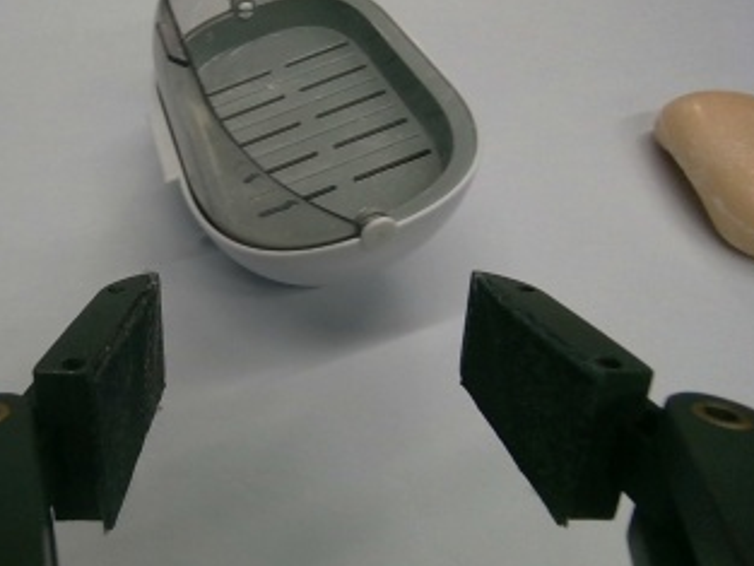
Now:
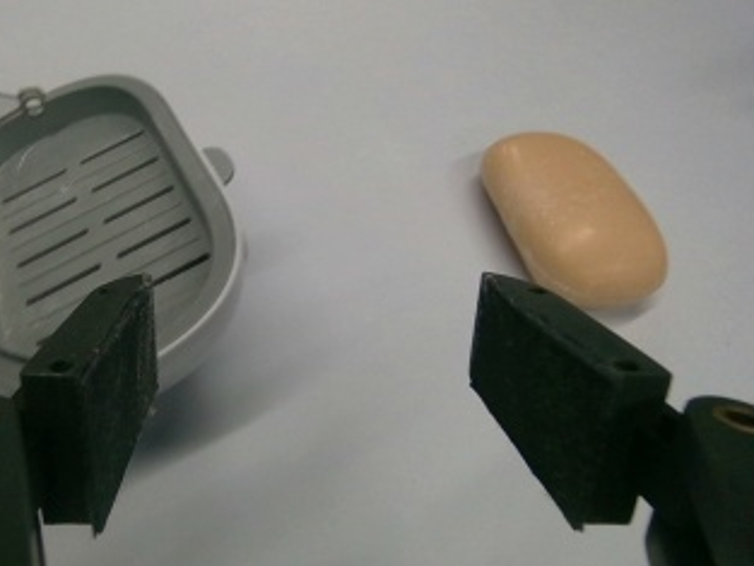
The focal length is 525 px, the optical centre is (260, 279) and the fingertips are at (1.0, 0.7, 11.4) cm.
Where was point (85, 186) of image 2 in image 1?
[292, 86]
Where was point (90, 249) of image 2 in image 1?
[304, 139]
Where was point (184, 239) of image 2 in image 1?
[402, 136]
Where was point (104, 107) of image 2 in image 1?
[310, 17]
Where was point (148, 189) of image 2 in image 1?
[358, 91]
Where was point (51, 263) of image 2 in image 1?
[267, 148]
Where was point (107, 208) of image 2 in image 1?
[317, 105]
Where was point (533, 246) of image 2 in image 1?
[725, 194]
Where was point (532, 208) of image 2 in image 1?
[727, 157]
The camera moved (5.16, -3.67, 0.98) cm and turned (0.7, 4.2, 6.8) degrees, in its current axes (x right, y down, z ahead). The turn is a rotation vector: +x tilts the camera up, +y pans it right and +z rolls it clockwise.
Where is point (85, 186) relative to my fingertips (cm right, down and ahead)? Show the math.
In image 1: (292, 86)
Lens distortion: small
Without the rotation = (292, 86) rotated by (-0.7, -4.2, -6.8) degrees = (231, 93)
Disparity in x = 231 − 85 = 146 px
Pixels from centre = 231 − 260 = -29 px
Depth = (focal length × move right − pixels from centre × move ahead) / disparity = (525 × 5.16 − (-29) × 0.98) / 146 = (2709 − (-28.42)) / 146 = 2737.42 / 146 = 18.7 cm
Right of the camera = (x − centre x) × depth / focal length = (85 − 260) × 18.7 / 525 = -6.2 cm
Down from the camera = (y − centre y) × depth / focal length = (186 − 279) × 18.7 / 525 = -3.3 cm
Offset = (right, down, depth) − fingertips = (-6.2, -3.3, 18.7) − (1.0, 0.7, 11.4) = (-7.2, -4.0, 7.3) cm
Between the fingers? no
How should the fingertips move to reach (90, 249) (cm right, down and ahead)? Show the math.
In image 1: (304, 139)
Lens distortion: small
Without the rotation = (304, 139) rotated by (-0.7, -4.2, -6.8) degrees = (249, 144)
Disparity in x = 249 − 90 = 159 px
Pixels from centre = 249 − 260 = -11 px
Depth = (focal length × move right − pixels from centre × move ahead) / disparity = (525 × 5.16 − (-11) × 0.98) / 159 = (2709 − (-10.78)) / 159 = 2719.78 / 159 = 17.1 cm
Right of the camera = (x − centre x) × depth / focal length = (90 − 260) × 17.1 / 525 = -5.5 cm
Down from the camera = (y − centre y) × depth / focal length = (249 − 279) × 17.1 / 525 = -1.0 cm
Offset = (right, down, depth) − fingertips = (-5.5, -1.0, 17.1) − (1.0, 0.7, 11.4) = (-6.5, -1.7, 5.7) cm
Between the fingers? no
